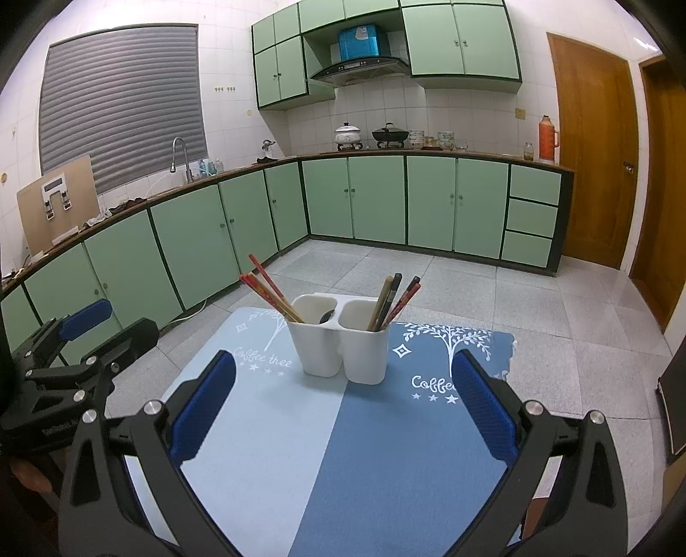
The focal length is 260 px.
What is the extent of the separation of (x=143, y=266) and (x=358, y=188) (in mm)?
1638

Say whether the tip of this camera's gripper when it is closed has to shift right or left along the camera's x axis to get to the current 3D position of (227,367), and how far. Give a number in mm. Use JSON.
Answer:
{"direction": "left", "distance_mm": 53}

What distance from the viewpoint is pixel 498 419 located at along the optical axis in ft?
0.23

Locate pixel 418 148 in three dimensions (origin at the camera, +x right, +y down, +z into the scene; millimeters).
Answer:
(538, -951, 1681)

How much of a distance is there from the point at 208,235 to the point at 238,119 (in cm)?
136.1

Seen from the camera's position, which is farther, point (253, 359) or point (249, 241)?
point (249, 241)

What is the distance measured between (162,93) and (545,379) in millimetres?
3043

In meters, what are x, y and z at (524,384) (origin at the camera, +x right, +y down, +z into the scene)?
(0.761, 0.440, 0.853)

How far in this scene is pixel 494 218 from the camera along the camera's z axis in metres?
1.56

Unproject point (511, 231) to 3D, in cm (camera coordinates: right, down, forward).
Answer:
(116.3, -33.8, 153.9)

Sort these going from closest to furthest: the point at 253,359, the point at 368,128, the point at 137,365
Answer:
the point at 253,359 → the point at 137,365 → the point at 368,128

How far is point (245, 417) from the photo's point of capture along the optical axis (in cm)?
35.4

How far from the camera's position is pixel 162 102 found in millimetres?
1331

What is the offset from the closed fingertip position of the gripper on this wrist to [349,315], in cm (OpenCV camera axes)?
(0.6, 1.6, 26.0)

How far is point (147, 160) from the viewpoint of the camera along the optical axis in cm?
140.8

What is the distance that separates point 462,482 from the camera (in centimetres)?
23.3

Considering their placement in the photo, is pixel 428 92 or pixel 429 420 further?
pixel 428 92

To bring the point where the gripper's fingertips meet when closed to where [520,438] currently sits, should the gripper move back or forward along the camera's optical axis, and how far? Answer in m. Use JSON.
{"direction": "back", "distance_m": 0.072}

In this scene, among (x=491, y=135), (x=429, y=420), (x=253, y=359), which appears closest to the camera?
(x=429, y=420)

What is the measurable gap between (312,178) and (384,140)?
704 millimetres

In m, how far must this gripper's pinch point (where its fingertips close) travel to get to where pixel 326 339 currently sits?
0.25

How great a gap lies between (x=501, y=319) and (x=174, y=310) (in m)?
1.93

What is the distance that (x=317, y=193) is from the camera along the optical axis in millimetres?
2219

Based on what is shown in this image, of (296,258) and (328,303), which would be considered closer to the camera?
(328,303)

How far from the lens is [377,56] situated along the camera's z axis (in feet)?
4.65

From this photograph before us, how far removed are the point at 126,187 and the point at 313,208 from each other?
163.8 cm

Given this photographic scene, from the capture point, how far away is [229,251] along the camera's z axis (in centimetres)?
167.0
